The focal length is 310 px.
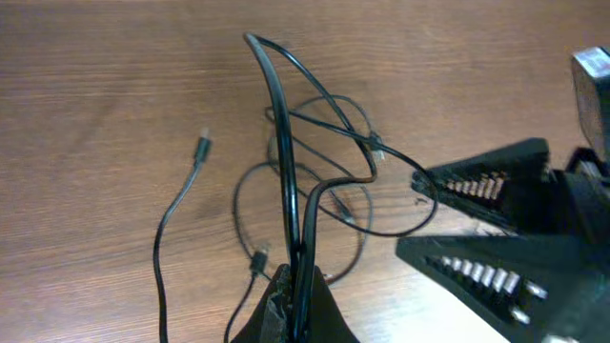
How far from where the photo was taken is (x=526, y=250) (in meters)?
0.133

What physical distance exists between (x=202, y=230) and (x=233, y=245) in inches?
1.42

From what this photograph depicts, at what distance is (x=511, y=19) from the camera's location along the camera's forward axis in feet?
1.354

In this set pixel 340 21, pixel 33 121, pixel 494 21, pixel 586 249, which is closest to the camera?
pixel 586 249

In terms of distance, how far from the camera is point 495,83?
398 millimetres

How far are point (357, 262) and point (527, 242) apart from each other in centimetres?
22.4

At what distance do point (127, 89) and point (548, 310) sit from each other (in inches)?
14.79

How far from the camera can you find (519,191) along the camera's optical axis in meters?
0.193

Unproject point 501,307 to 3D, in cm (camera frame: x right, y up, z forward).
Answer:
(9.9, -6.9, 15.6)

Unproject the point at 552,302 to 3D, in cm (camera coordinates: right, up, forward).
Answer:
(10.7, -5.7, 13.3)

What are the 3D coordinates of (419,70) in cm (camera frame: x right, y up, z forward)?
(14.0, 12.5, 38.0)

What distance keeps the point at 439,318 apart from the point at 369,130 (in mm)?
234

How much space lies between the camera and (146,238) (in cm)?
30.9

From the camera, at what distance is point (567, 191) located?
153 millimetres

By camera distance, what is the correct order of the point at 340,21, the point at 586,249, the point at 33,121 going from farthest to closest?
the point at 340,21, the point at 33,121, the point at 586,249

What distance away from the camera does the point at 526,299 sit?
0.477ft

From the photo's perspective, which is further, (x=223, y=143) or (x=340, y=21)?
(x=340, y=21)

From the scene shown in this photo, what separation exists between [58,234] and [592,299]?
393 millimetres

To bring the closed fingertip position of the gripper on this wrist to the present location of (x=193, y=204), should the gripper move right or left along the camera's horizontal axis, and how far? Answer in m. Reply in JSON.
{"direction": "left", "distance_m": 0.116}

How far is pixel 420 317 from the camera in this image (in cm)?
35.2

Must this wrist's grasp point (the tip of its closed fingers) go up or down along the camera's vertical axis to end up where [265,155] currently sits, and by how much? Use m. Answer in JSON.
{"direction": "up", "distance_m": 0.051}

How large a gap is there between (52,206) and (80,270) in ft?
0.222

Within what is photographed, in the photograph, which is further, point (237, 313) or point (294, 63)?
point (294, 63)

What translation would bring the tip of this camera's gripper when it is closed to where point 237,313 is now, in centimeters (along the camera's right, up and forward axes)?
(-6.9, -11.3, 22.3)

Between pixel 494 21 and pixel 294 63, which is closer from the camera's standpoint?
pixel 294 63

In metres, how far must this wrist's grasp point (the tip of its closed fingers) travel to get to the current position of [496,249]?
0.099

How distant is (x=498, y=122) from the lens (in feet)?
1.289
